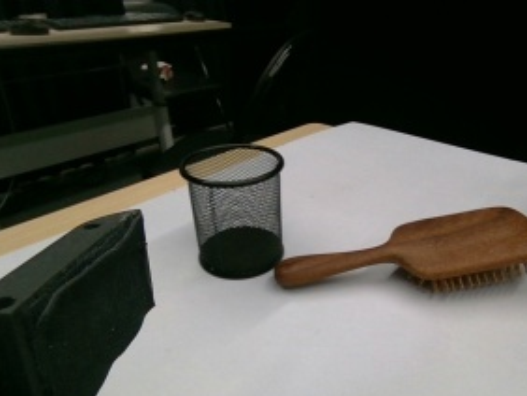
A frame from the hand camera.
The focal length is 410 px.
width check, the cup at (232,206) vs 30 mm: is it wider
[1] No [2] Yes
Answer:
[2] Yes
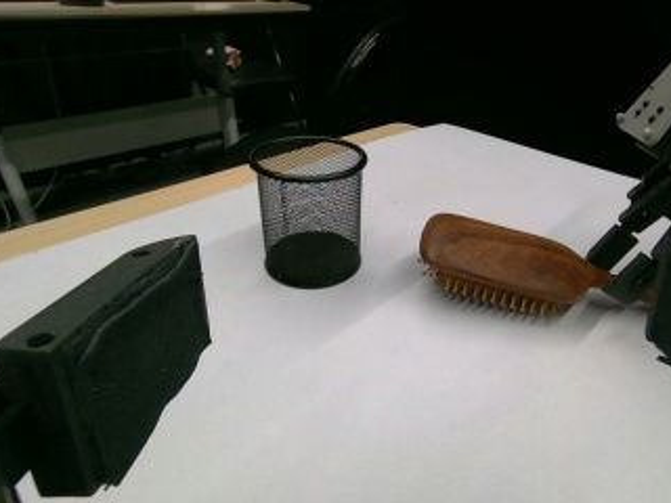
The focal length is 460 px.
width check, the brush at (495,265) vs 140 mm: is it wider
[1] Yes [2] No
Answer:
[2] No
